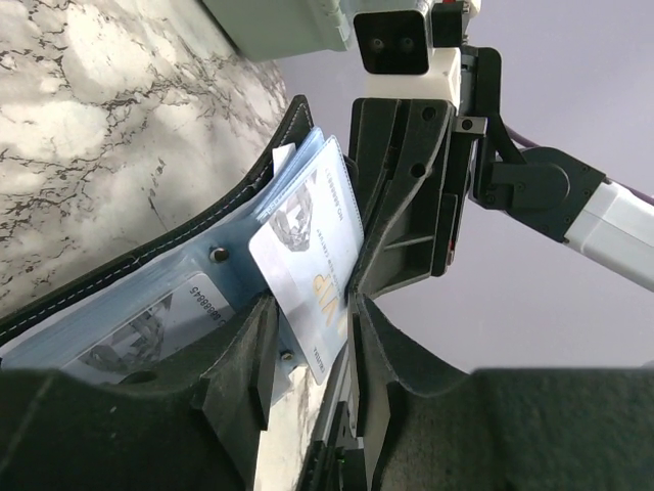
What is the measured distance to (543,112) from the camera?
55.7cm

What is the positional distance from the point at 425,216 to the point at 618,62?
49.1cm

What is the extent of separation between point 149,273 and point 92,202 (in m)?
0.086

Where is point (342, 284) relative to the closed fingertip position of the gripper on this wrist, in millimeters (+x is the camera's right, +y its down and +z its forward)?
(12, -4, 29)

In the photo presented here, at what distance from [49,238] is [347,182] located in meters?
0.121

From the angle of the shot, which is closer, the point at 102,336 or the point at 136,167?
the point at 102,336

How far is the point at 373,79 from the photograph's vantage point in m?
0.241

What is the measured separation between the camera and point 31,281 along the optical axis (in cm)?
14.6

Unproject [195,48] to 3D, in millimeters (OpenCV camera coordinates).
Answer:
(-109, -162, 320)

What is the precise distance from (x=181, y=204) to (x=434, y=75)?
172 mm

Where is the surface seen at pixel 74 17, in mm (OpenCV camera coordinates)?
(-126, -114, 195)

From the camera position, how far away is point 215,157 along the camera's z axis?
0.314 meters

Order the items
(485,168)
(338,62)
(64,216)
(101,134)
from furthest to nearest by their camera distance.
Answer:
1. (338,62)
2. (485,168)
3. (101,134)
4. (64,216)

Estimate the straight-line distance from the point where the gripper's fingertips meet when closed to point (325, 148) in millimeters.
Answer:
58

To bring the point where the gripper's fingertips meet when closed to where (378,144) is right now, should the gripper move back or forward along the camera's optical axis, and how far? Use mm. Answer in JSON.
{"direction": "forward", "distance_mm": 71}

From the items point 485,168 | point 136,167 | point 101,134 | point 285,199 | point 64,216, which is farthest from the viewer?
point 485,168

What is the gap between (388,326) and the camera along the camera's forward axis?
105mm

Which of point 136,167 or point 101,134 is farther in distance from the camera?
point 136,167

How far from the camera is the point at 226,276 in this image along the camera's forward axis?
13.5 centimetres

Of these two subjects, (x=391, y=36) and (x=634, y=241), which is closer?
(x=391, y=36)

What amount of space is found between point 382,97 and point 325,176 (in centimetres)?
10.8

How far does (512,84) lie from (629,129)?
16.8cm

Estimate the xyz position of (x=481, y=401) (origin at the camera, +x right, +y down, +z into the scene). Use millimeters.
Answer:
(12, 12, 32)

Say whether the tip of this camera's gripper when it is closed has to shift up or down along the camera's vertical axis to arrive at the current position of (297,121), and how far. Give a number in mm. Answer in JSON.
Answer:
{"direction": "up", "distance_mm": 69}

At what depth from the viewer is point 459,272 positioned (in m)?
0.642

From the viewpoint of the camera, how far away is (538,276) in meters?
0.621

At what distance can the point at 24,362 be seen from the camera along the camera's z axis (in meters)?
0.104
